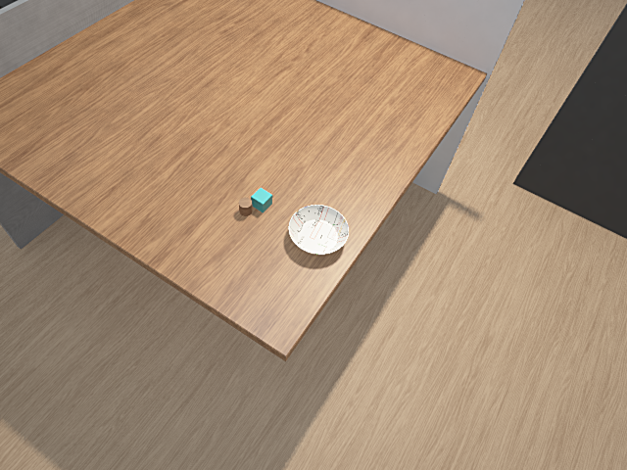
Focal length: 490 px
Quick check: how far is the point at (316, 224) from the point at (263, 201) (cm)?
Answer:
14 centimetres
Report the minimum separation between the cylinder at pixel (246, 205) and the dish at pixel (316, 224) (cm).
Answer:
10 centimetres
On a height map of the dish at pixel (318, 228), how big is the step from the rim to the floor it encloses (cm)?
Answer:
3 centimetres
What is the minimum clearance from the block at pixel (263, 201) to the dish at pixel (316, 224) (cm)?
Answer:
8 centimetres
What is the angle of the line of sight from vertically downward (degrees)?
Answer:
35 deg
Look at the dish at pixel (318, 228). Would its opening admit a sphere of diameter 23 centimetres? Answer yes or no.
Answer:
No
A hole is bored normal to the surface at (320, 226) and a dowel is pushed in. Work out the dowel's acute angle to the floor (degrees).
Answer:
90 deg
